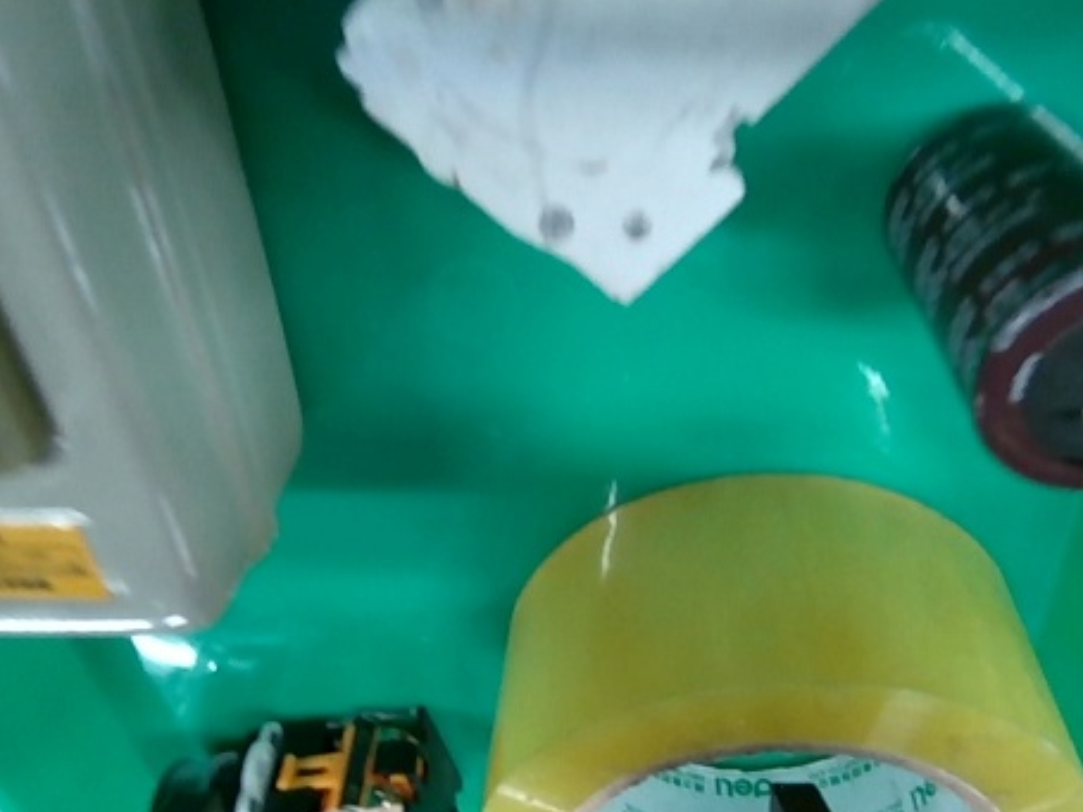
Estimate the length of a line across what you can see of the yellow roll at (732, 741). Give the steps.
Physical span ≈ 9.4 cm
Opposite edges: (488, 789), (1044, 681)
Span in pixels = √((1044 − 488)² + (789 − 681)²) = 566 px
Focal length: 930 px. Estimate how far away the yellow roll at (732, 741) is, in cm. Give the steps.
Depth = focal length × physical span / span in pixels = 930 × 9.4 / 566 = 15.4 cm
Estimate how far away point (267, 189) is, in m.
0.14
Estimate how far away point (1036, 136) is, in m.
0.11
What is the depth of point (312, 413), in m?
0.16
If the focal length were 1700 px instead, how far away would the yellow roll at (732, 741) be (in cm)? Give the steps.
Depth = focal length × physical span / span in pixels = 1700 × 9.4 / 566 = 28.2 cm
